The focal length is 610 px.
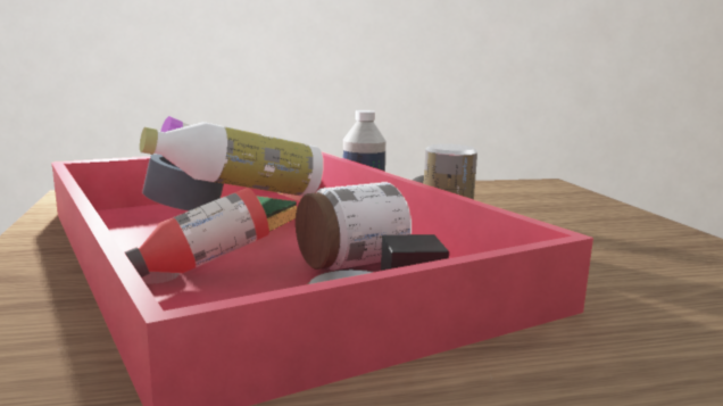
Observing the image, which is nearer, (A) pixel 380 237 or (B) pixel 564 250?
(B) pixel 564 250

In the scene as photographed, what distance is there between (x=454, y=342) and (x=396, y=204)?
203 mm

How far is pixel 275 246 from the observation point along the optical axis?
748 mm

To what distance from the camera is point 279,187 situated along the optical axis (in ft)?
2.533

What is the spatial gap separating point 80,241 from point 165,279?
0.106 meters

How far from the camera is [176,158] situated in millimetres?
710

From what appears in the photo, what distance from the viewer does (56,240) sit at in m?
0.757

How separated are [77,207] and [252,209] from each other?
18.0cm

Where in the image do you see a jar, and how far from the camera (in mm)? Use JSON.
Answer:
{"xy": [349, 224], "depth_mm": 628}

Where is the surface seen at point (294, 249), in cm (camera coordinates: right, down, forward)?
(-8.1, 5.7, 73.7)

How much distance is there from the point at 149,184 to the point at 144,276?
0.616 feet

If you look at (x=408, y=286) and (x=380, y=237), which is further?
(x=380, y=237)

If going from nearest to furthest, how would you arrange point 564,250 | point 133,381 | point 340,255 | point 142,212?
1. point 133,381
2. point 564,250
3. point 340,255
4. point 142,212

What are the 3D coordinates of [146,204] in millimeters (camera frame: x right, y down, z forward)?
(-327, 2, 927)

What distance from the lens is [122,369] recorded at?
0.455 metres

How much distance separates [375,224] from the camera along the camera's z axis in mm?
643

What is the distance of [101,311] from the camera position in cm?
54.9

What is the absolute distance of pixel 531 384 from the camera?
1.468ft

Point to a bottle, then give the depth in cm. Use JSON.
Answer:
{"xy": [201, 234], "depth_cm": 59.5}
